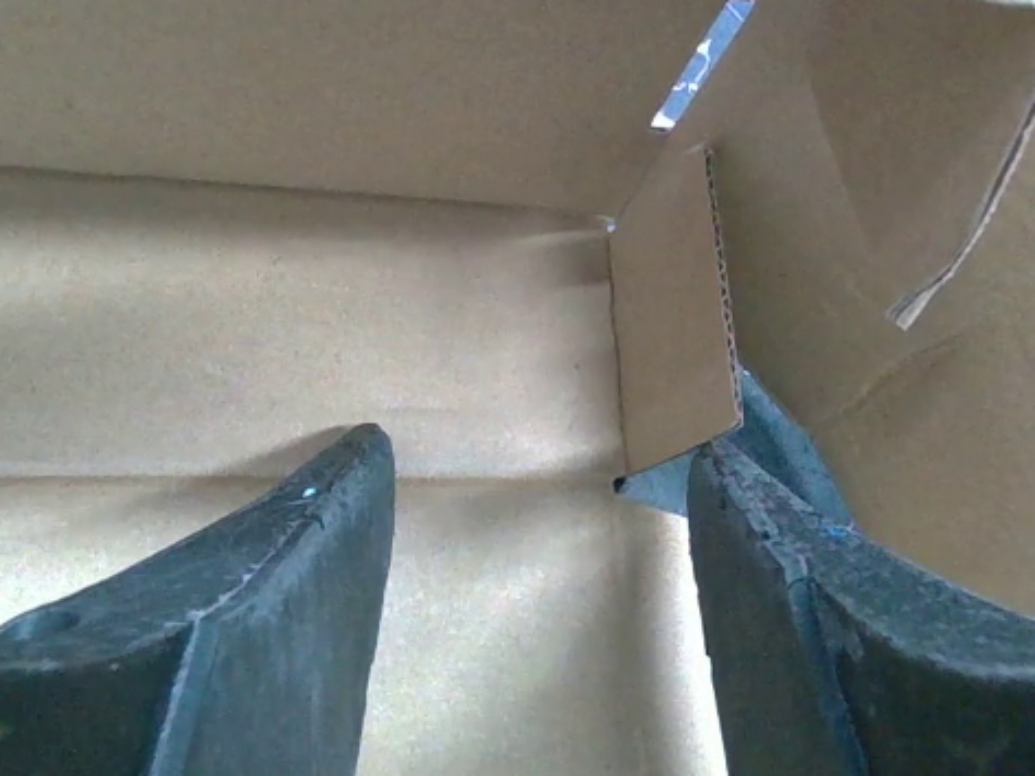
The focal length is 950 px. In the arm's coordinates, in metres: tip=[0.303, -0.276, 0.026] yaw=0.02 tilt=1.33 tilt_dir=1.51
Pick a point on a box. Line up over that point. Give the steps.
Box: pixel (152, 183)
Spot straight below the gripper: (522, 471)
Error right in the image ≈ -0.064 m
Error up in the image ≈ 0.042 m
Image right, in the arm's axes = (cos(yaw), sin(yaw)) = (cos(0.02), sin(0.02)) = (1.000, 0.020)
Image up, in the arm's axes = (-sin(yaw), cos(yaw)) = (-0.020, 1.000)
Move = error right × image right + error up × image up = -0.064 × (1.000, 0.020) + 0.042 × (-0.020, 1.000) = (-0.065, 0.041) m
New position = tip + move = (0.303, -0.276) + (-0.065, 0.041) = (0.238, -0.235) m
Distance to move = √((-0.065)² + 0.041²) = 0.077 m
Lined up before the move (within 0.02 m)? 0.077 ≥ 0.02, so no
